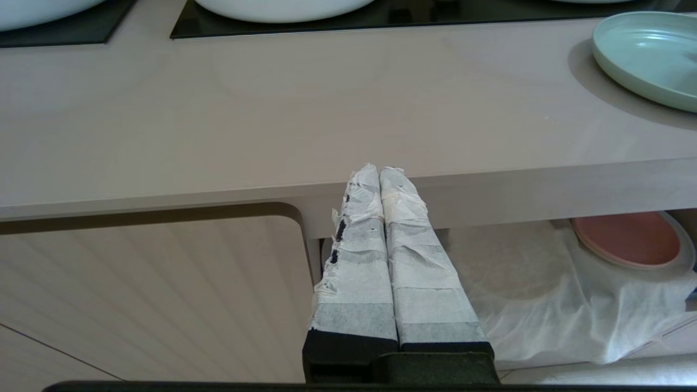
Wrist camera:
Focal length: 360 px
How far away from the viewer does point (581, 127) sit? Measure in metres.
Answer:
~0.332m
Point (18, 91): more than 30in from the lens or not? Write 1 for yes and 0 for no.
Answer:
0
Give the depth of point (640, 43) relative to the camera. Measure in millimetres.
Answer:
~438mm
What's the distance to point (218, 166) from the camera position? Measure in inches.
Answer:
~12.0in
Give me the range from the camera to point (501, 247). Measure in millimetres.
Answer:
~742mm
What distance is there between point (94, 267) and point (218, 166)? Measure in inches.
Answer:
~6.8in
